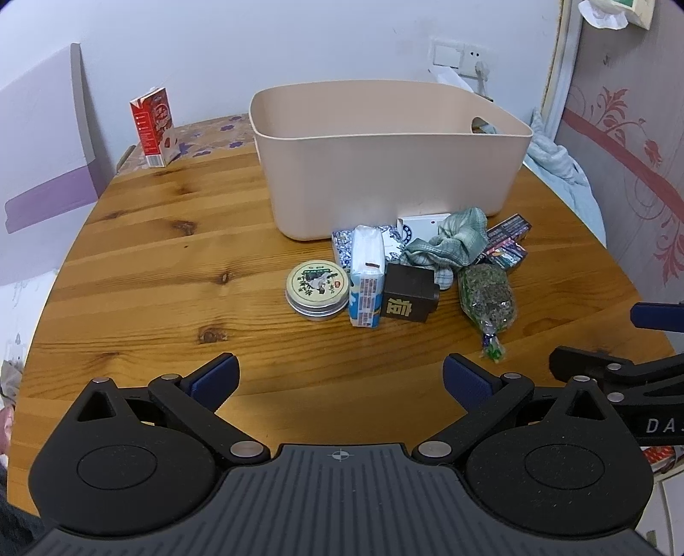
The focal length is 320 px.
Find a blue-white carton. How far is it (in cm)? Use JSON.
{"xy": [366, 278], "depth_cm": 20.6}
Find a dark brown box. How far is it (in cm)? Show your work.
Location: (408, 297)
Edges: (408, 320), (414, 266)
Span in pixels = sqrt((414 - 408)**2 + (320 - 266)**2) = 54 px
Actual span ~ 4.3 cm
Depth = focal length * actual span / span in pixels = 320 * 4.3 / 54 = 25.5 cm
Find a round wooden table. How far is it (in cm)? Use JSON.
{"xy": [171, 257], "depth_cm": 30.5}
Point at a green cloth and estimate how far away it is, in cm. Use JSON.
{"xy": [458, 240], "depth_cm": 23.8}
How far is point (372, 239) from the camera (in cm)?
22.3
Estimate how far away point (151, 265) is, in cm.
29.6
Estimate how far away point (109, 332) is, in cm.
23.9
